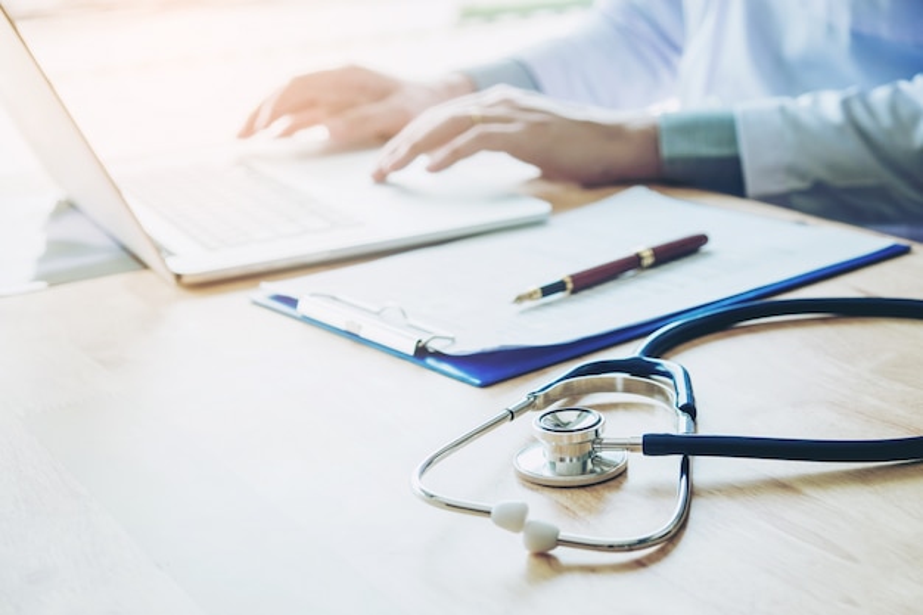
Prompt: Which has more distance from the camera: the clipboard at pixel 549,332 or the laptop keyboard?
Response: The laptop keyboard

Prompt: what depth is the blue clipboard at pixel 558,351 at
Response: 960mm

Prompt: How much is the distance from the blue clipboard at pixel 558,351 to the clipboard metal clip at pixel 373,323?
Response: 109mm

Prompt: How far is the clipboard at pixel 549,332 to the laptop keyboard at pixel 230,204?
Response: 353mm

